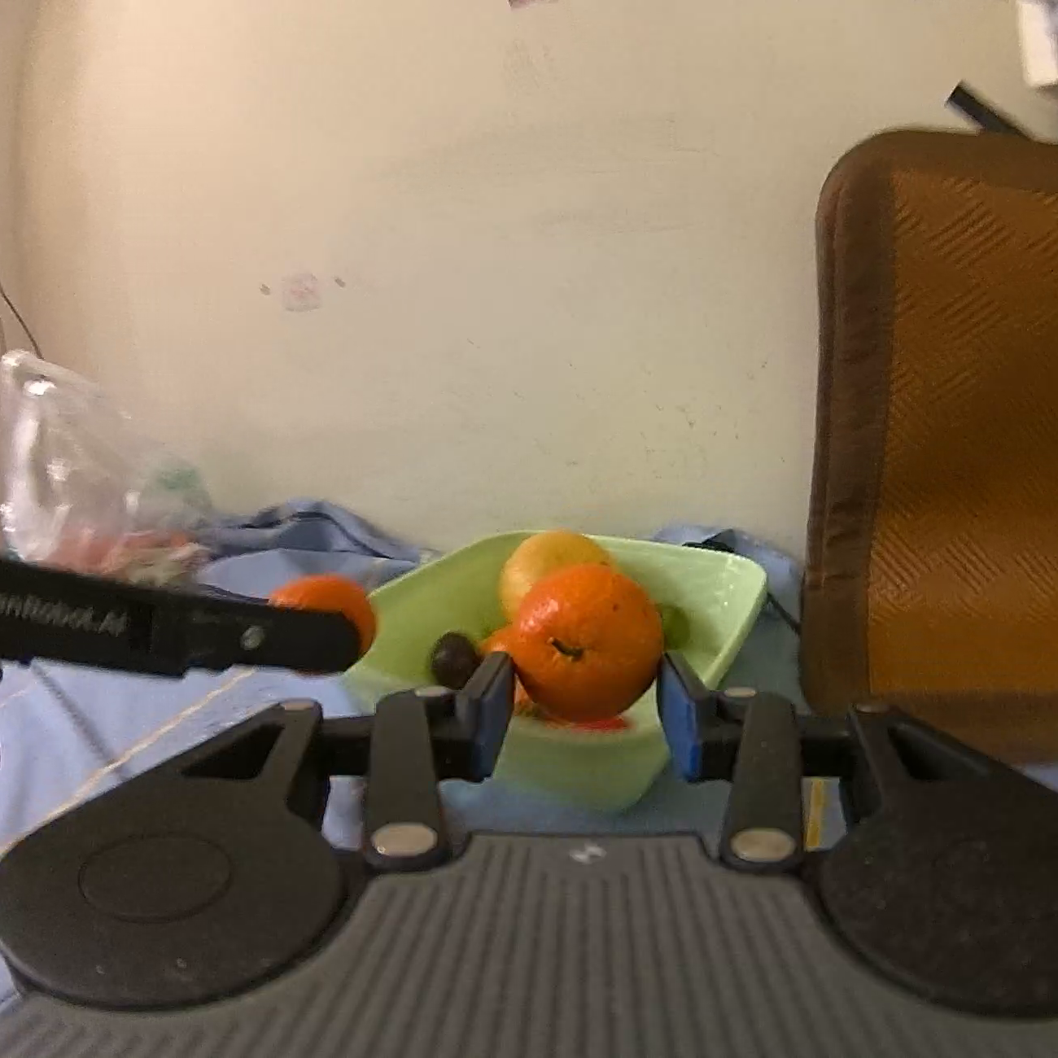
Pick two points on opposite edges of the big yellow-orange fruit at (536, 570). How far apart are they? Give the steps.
Real size ≈ 5.5 cm
Edge pixels: (499, 591), (591, 540)
Apparent size = √((591 - 499)² + (591 - 540)²) = 105 px
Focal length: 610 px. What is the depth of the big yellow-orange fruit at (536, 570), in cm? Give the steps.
Depth = focal length × real size / apparent size = 610 × 5.5 / 105 = 32.0 cm
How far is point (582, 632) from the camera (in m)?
0.133
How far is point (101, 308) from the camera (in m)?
0.467
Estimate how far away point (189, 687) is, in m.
0.297
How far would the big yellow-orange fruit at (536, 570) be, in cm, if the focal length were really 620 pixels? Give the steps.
Depth = focal length × real size / apparent size = 620 × 5.5 / 105 = 32.5 cm
